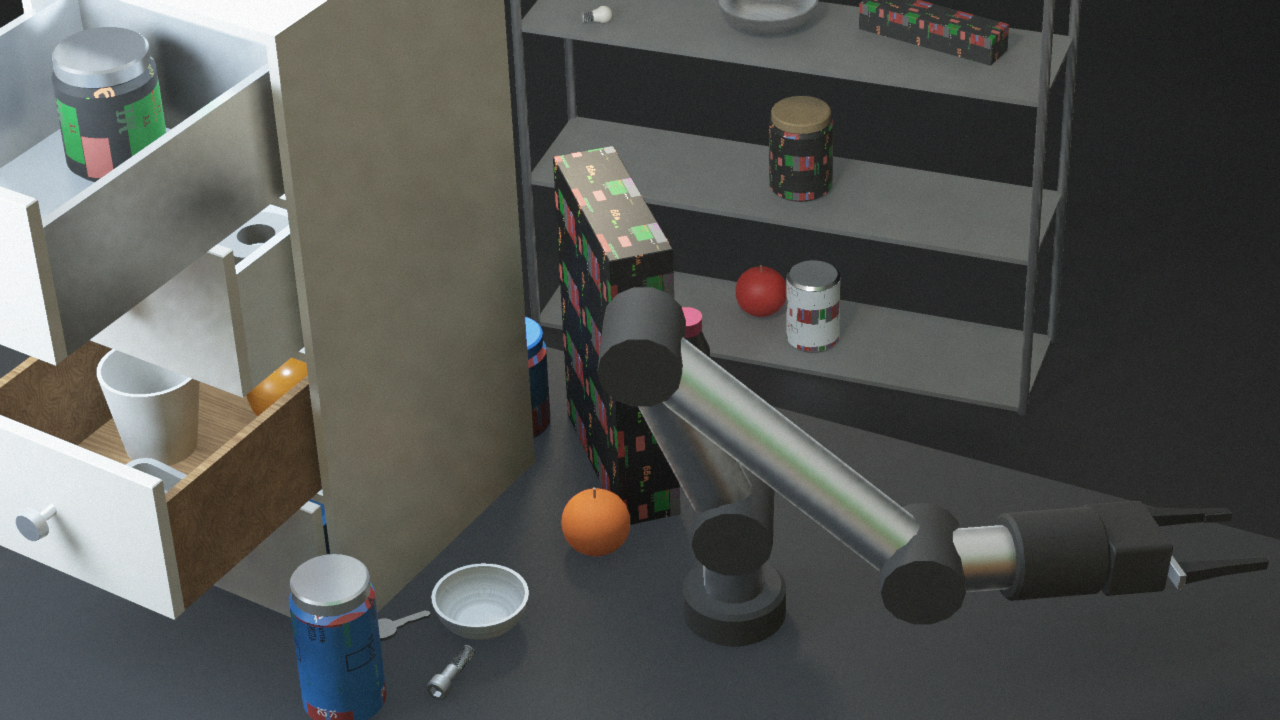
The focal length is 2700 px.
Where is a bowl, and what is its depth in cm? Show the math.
Pixel: (480, 600)
Opposite edges: (432, 602), (526, 602)
Size in the image = 526 - 432 = 94 px
Physical size ≈ 7.9 cm
Depth = focal length · physical size / size in the image = 2700 · 7.9 / 94 = 226.9 cm
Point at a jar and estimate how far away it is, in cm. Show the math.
Pixel: (105, 99)
Opposite edges: (57, 111), (159, 93)
Size in the image = √((159 - 57)² + (111 - 93)²) = 104 px
Physical size ≈ 7.7 cm
Depth = focal length · physical size / size in the image = 2700 · 7.7 / 104 = 199.9 cm
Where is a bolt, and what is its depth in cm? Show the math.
Pixel: (449, 674)
Opposite edges: (431, 696), (471, 647)
Size in the image = √((471 - 431)² + (696 - 647)²) = 63 px
Physical size ≈ 5.4 cm
Depth = focal length · physical size / size in the image = 2700 · 5.4 / 63 = 231.4 cm
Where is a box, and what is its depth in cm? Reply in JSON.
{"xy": [592, 275], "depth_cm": 230.1}
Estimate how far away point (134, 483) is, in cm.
200.9
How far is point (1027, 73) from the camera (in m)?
3.42
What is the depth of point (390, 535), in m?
2.29
